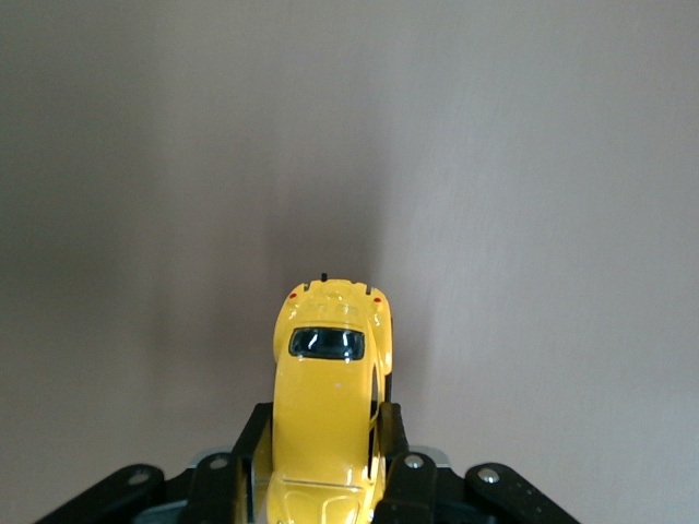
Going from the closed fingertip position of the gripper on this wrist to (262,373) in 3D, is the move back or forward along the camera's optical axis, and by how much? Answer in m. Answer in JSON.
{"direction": "forward", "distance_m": 0.042}

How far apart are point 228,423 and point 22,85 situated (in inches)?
7.36

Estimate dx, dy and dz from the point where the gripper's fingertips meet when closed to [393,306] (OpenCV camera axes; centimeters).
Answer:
(3.0, -4.4, 3.7)

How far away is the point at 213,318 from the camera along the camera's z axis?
204mm

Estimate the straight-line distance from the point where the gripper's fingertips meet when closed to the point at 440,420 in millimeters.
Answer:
69

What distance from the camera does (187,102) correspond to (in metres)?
0.194

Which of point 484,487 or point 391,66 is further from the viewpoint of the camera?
point 391,66

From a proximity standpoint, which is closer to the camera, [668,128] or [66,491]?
[668,128]

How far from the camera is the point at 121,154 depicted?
198 mm

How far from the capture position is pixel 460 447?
207 millimetres

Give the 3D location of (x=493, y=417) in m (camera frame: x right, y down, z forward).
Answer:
(0.068, 0.073, 0.205)

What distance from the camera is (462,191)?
0.195 meters

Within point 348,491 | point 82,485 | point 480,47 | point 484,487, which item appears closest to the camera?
point 484,487

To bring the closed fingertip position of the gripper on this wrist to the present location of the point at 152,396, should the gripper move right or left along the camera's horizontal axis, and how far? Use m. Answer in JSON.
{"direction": "left", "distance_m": 0.089}

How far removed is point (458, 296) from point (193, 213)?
13.1cm

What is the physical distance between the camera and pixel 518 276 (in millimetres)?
198

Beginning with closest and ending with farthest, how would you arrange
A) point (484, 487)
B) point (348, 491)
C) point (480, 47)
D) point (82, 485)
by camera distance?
point (484, 487) → point (348, 491) → point (480, 47) → point (82, 485)

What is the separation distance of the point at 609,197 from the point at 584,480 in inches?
5.45

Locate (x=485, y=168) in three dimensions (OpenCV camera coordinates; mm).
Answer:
(61, -45, 194)

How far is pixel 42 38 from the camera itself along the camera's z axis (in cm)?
19.3

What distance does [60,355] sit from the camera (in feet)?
0.683

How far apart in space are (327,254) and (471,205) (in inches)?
2.78

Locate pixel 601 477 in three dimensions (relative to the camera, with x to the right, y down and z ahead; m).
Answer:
(0.122, 0.104, 0.206)

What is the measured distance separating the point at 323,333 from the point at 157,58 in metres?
0.150

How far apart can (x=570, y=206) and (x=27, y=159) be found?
25.6cm

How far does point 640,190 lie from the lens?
193mm

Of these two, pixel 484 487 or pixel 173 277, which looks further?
pixel 173 277
